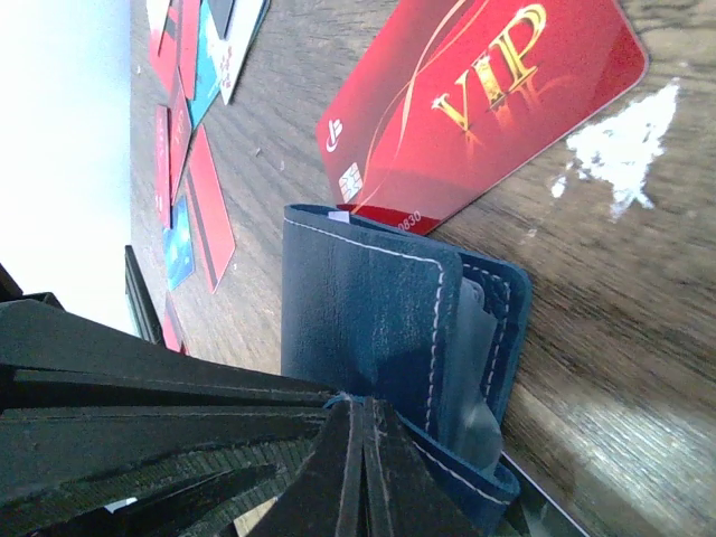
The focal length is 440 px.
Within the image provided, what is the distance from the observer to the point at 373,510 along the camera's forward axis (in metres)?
0.06

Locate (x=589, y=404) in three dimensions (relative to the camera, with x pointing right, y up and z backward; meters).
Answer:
(0.040, -0.024, -0.075)

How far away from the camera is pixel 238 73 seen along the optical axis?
7.71 inches

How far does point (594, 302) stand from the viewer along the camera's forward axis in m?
0.07

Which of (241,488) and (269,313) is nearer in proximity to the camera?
(241,488)

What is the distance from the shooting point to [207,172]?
0.25 m

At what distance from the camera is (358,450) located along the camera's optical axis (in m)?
0.07

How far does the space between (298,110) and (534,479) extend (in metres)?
0.13

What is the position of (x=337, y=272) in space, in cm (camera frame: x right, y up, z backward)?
(-0.5, -0.1, -10.6)

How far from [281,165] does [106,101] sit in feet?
1.48

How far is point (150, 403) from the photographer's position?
92mm

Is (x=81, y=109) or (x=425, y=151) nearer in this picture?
(x=425, y=151)

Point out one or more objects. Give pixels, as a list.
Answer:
- clear inner sleeve [483,336]

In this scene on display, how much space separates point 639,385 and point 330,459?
0.05 meters

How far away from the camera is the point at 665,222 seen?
0.06m

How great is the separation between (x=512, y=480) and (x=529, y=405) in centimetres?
1.5

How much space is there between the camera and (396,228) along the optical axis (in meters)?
0.11
